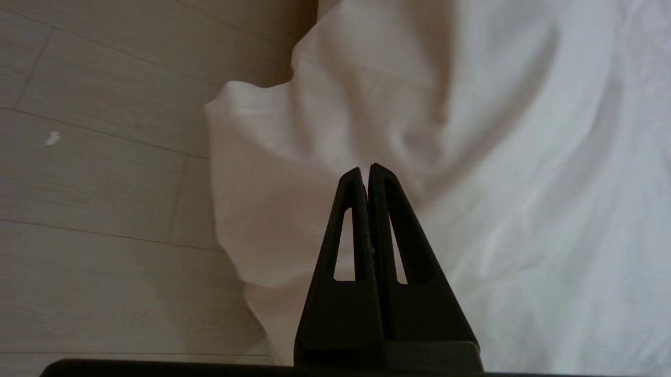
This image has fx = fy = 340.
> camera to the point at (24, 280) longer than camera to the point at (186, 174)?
no
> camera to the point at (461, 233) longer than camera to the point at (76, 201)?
no
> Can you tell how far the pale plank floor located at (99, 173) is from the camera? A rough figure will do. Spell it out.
six hundred thirty-seven millimetres
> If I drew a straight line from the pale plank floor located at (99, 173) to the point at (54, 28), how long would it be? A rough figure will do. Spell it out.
three hundred seventeen millimetres
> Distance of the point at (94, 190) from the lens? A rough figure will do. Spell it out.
six hundred twenty-six millimetres
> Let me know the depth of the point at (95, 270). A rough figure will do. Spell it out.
five hundred ninety-two millimetres
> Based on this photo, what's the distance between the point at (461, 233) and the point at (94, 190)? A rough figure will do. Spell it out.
six hundred eighty-one millimetres
